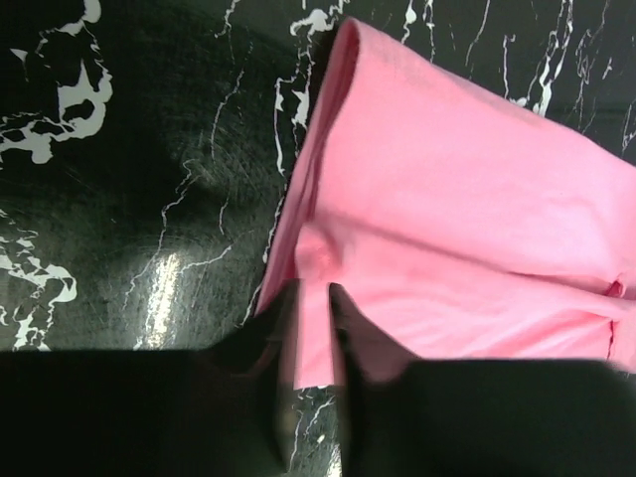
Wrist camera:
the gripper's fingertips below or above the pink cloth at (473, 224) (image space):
below
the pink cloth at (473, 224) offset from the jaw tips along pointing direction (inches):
4.3
